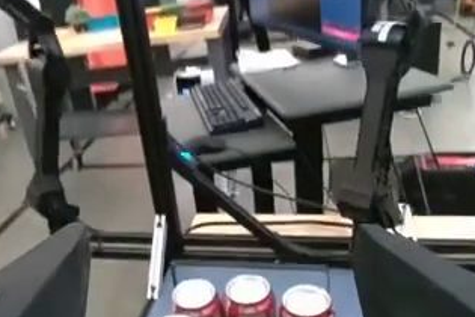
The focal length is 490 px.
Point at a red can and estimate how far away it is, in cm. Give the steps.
Position in the image: (252, 302)
Opposite edges: (226, 310), (275, 310)
Apparent size = 275 - 226 = 49 px
Actual size ~ 5.8 cm
Distance from the camera = focal length * actual size / apparent size = 490 * 5.8 / 49 = 58.0 cm
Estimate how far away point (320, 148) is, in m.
1.266
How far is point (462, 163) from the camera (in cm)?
212.8
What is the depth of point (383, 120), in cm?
79.4
